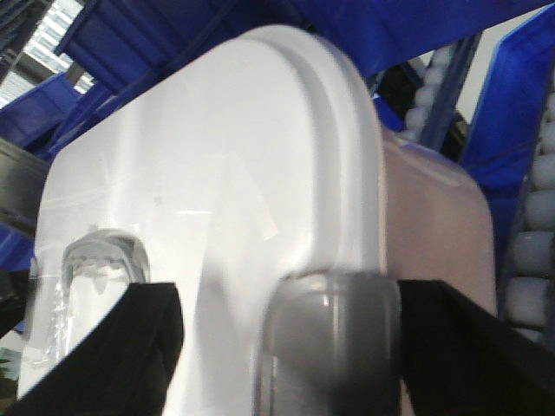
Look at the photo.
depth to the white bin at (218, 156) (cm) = 15.6
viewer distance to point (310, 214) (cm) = 11.8
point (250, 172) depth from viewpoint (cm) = 14.1
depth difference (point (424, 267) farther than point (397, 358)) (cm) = 4.1
